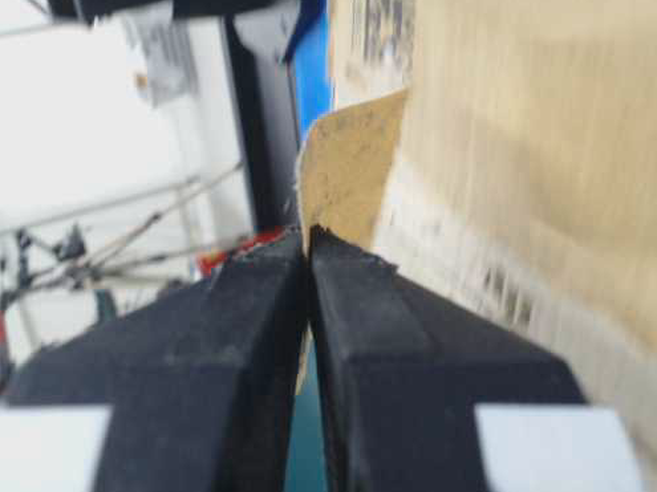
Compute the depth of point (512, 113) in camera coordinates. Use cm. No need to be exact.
Roughly 19 centimetres.
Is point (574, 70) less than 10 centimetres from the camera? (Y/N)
N.
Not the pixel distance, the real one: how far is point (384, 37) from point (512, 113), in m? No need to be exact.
Roughly 0.06 metres.
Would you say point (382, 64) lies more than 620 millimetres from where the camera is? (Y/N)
N.
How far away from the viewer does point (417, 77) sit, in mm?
Roughly 231 millimetres.
